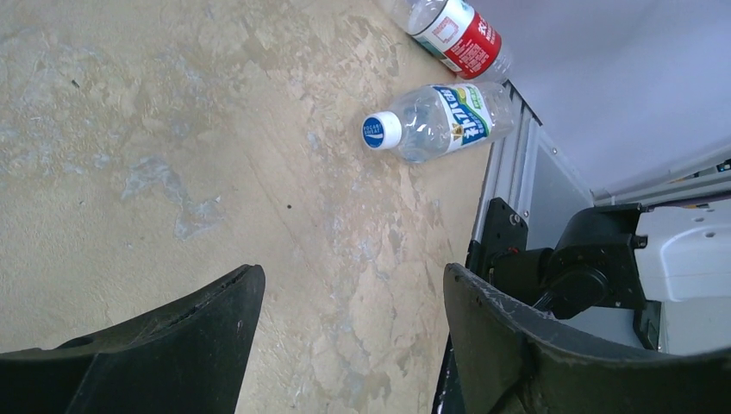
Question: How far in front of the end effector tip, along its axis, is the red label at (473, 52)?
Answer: 32.3 centimeters.

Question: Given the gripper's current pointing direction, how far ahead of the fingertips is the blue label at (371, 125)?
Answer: 17.1 centimeters.

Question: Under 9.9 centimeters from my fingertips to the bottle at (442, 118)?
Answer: No.

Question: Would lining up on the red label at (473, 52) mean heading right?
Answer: Yes.

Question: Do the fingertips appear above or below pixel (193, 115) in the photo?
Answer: Below.

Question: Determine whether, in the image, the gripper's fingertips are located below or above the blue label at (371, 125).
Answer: Below.

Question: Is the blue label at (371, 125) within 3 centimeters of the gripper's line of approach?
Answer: No.

